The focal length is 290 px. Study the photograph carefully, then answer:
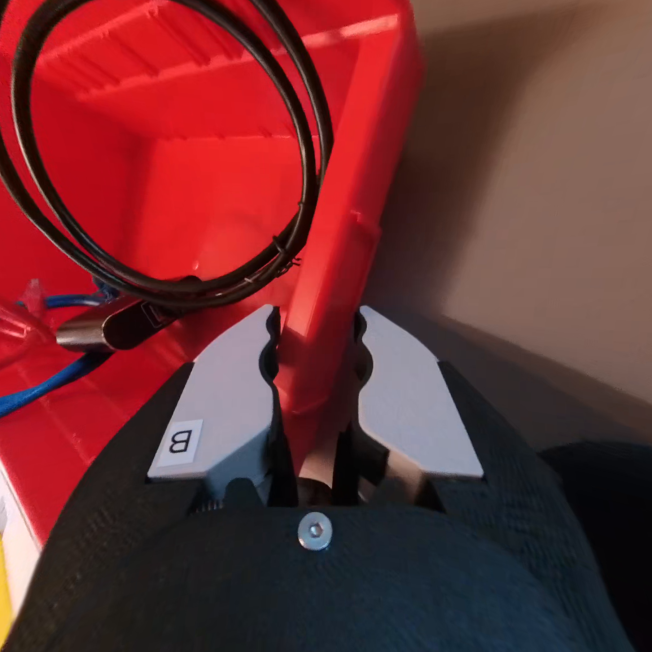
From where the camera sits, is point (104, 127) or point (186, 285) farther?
point (104, 127)

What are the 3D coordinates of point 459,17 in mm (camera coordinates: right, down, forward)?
(61, -141, 137)

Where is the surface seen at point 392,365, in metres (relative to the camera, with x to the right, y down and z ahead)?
(0.021, 0.013, 0.092)

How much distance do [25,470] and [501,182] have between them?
0.250 metres

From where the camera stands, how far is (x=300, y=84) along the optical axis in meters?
0.130

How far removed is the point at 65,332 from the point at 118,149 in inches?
7.46

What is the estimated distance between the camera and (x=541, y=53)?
12.1cm

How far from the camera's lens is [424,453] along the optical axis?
0.066 m

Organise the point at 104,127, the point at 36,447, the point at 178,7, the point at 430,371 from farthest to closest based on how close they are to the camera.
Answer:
1. the point at 104,127
2. the point at 36,447
3. the point at 178,7
4. the point at 430,371

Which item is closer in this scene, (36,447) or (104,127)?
(36,447)

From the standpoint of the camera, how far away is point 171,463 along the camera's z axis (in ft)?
0.206

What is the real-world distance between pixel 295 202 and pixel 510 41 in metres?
0.118

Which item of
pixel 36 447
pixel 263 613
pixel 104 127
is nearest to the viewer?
pixel 263 613

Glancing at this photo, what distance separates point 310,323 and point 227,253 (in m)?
0.125

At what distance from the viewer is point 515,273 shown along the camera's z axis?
0.121 m

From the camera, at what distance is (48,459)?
0.138 meters

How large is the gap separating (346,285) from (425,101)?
103mm

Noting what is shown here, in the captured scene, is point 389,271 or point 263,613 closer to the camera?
point 263,613

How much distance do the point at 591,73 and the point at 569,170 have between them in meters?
0.035

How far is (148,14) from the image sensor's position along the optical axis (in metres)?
0.125

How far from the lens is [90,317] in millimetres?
164

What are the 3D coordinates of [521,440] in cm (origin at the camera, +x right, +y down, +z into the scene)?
(4.6, 2.7, 6.9)

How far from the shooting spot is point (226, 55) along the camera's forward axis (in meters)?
0.133
